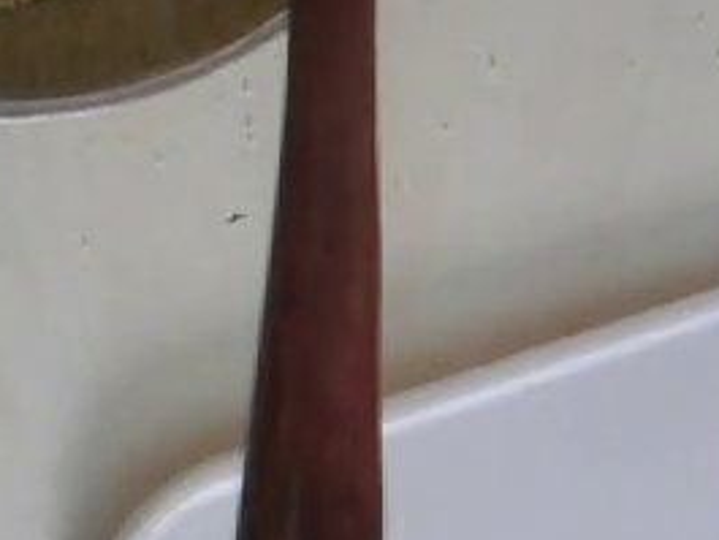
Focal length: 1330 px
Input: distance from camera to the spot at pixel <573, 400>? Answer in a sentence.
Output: The range from the camera to the spot at pixel <573, 400> is 15.1 inches.
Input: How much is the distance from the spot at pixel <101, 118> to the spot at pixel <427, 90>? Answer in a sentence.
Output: The 3D distance between the spot at pixel <101, 118> and the spot at pixel <427, 90> comes to 3.1 inches.
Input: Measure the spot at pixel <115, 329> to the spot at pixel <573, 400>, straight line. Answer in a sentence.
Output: Taking depth into account, the spot at pixel <115, 329> and the spot at pixel <573, 400> are 6.2 inches apart.
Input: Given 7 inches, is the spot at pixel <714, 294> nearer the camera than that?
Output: no
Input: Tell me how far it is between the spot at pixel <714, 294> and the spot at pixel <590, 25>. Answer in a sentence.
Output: Between the spot at pixel <714, 294> and the spot at pixel <590, 25>, the distance is 4.3 inches.
